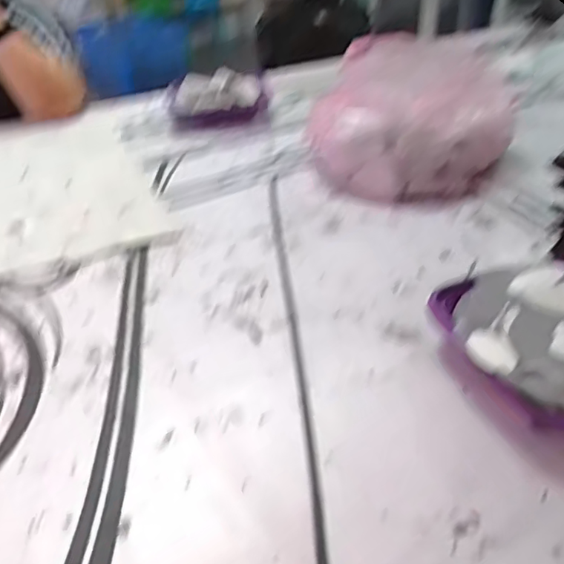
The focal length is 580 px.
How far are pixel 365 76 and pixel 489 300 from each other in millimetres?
541

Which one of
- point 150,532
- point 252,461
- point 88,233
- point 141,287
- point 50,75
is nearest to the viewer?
point 150,532

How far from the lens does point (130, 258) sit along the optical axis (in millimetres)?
667

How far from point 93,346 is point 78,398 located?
63 millimetres

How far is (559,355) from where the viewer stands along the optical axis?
45.3 centimetres

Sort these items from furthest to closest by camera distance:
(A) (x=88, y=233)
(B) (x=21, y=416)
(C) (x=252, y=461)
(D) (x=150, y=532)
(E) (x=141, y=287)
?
(A) (x=88, y=233) → (E) (x=141, y=287) → (B) (x=21, y=416) → (C) (x=252, y=461) → (D) (x=150, y=532)

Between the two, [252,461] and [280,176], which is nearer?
[252,461]

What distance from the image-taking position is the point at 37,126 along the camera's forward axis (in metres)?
1.045

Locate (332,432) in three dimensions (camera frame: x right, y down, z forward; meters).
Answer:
(0.040, 0.120, 0.463)

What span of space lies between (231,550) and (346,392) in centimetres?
16.8

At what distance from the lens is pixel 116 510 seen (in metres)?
0.410

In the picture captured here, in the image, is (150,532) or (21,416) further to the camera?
(21,416)

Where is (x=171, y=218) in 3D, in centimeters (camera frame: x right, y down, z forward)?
(-13.9, -8.0, 73.1)

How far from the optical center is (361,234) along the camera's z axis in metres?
0.685

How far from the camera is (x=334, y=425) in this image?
469 millimetres

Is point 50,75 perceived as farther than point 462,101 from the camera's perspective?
Yes

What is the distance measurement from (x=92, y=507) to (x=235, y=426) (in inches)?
4.74

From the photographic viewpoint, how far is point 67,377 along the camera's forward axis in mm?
522

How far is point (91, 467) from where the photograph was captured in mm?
442

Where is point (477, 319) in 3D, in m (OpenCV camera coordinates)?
(0.167, 0.032, 0.497)

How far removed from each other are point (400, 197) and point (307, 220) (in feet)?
0.440

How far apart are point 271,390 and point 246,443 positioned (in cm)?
5.9

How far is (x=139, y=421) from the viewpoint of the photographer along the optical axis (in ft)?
1.559
